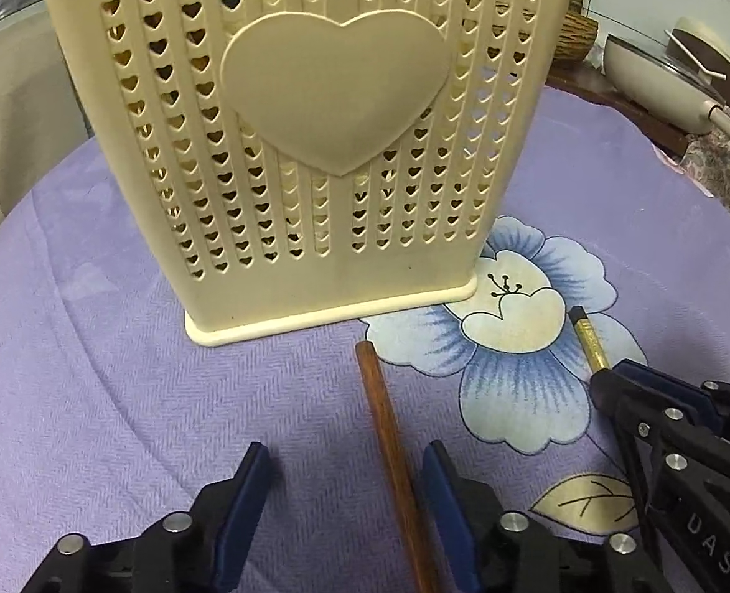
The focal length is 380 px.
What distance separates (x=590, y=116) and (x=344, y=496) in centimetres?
49.5

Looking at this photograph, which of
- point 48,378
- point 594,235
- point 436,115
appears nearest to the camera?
point 436,115

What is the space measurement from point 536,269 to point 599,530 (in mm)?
130

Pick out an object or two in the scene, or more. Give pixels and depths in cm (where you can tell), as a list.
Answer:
- cream perforated utensil holder (336, 139): 9.9 cm
- purple flowered tablecloth (99, 406): 12.6 cm
- brown wooden chopstick (399, 480): 11.3 cm
- black chopstick (585, 336): 15.4 cm
- cream pan (655, 76)

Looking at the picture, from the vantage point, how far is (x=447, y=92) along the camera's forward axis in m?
0.095

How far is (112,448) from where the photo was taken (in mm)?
115

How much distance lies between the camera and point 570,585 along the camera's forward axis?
0.182 ft

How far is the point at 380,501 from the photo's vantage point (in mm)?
111

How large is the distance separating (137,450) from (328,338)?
89mm

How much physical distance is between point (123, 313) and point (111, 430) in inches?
2.41

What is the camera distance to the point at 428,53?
8.4 centimetres

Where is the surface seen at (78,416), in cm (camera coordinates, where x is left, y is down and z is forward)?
(12.1, 4.6, 12.2)

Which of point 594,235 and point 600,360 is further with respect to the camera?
point 594,235

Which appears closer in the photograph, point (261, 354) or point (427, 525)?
point (427, 525)

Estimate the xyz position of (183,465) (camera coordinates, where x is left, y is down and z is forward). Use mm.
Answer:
(64, 58, 114)

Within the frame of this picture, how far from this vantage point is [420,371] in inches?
5.70

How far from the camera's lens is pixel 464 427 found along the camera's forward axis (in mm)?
130

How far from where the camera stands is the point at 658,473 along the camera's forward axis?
0.071 meters
